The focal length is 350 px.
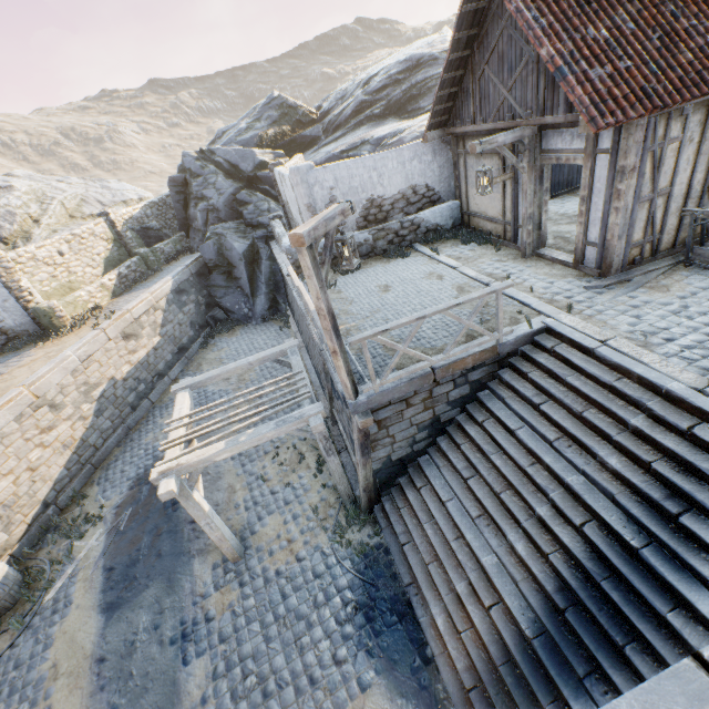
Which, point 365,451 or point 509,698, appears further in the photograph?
point 365,451

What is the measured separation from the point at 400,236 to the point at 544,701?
11221 mm

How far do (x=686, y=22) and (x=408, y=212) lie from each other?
7.10 metres

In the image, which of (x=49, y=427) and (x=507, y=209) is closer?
(x=507, y=209)

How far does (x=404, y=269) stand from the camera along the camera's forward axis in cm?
1059

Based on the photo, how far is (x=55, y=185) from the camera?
23516 mm

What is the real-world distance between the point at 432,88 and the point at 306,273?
73.0ft

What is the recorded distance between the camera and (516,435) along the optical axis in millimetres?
6207

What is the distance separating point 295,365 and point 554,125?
7.46 meters

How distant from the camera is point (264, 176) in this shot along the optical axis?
18.4m

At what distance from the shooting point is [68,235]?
50.1 ft

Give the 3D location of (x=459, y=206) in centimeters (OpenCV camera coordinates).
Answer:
(344, -486, 1166)

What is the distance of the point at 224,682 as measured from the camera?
241 inches

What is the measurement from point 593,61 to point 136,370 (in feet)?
51.5

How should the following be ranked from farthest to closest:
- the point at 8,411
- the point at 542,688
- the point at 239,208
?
the point at 239,208
the point at 8,411
the point at 542,688

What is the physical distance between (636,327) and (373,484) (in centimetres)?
571

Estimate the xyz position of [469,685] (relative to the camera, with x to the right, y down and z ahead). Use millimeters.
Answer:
(1646, 4748, 5090)

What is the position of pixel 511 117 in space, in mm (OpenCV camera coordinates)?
(3517, -5306, 7953)

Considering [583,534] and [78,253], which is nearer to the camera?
[583,534]

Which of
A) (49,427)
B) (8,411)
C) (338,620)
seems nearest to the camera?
(338,620)

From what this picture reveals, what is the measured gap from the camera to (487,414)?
272 inches

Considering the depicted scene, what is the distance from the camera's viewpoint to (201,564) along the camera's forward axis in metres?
8.01

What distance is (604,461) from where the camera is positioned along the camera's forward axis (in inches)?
200
